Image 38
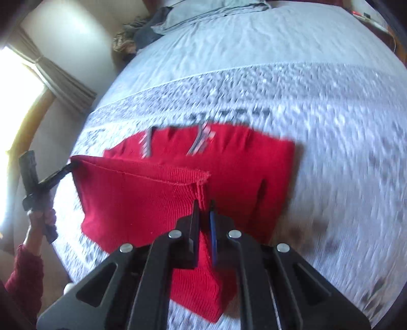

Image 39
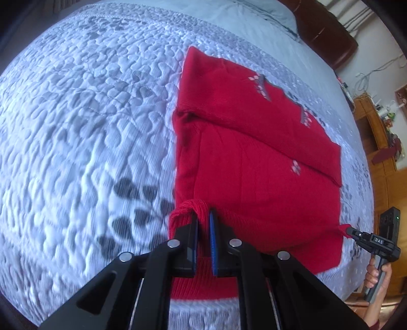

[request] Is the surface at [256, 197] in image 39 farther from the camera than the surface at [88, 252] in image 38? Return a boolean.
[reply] False
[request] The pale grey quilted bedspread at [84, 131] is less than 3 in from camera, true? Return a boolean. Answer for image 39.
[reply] False
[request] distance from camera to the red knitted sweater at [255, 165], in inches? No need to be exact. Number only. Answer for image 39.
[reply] 8
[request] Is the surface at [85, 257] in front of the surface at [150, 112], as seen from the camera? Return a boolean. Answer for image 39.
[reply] True
